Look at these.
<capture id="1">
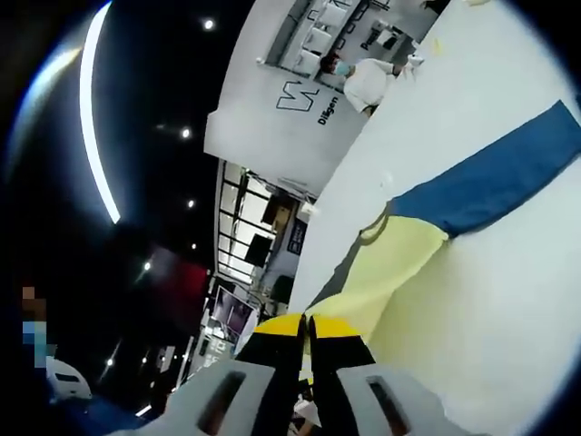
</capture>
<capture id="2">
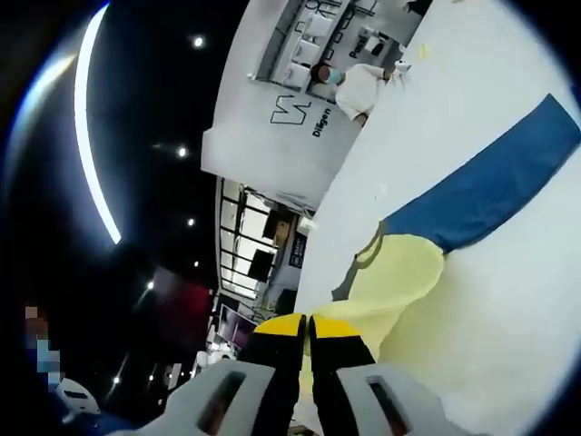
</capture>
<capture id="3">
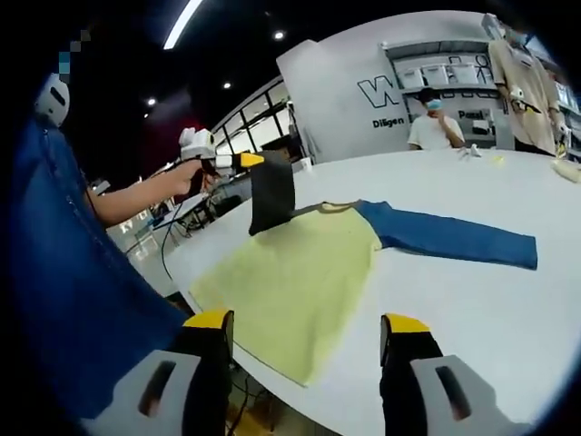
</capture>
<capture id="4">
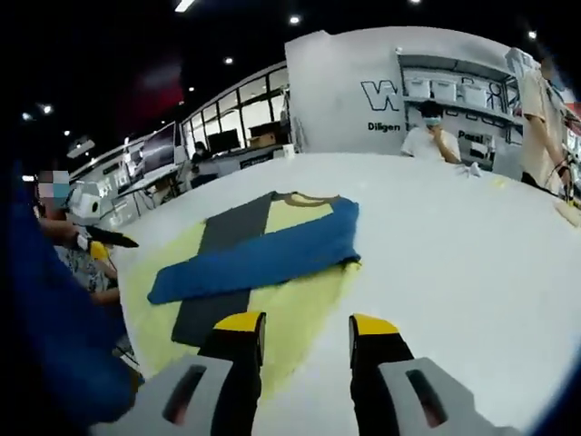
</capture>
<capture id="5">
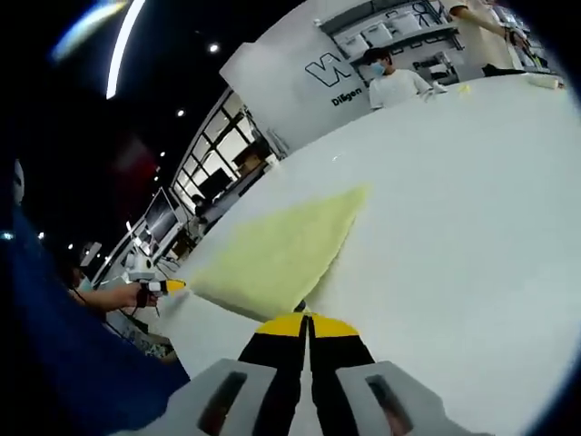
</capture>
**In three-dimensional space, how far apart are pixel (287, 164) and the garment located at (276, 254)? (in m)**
Approx. 0.81m.

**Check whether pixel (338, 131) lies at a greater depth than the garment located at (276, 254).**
Yes.

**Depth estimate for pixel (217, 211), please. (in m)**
Approx. 2.85m.

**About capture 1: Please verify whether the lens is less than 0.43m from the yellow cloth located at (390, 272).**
Yes.

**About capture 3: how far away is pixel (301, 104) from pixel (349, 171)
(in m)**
Approx. 2.42m.

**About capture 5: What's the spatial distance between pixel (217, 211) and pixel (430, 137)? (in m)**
Approx. 3.01m.

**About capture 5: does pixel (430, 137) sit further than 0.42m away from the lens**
No.

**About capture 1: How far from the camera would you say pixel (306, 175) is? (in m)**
Approx. 2.95m.

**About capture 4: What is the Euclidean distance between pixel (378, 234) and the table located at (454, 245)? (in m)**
Approx. 0.16m.

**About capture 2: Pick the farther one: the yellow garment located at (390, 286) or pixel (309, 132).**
Pixel (309, 132).

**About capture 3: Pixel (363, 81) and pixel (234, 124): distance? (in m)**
Approx. 3.60m.

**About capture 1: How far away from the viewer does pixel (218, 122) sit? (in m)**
Approx. 2.54m.

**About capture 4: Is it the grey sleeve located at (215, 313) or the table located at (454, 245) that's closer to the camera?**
The grey sleeve.

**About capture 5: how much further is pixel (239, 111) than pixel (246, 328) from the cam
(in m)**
Approx. 3.19m.

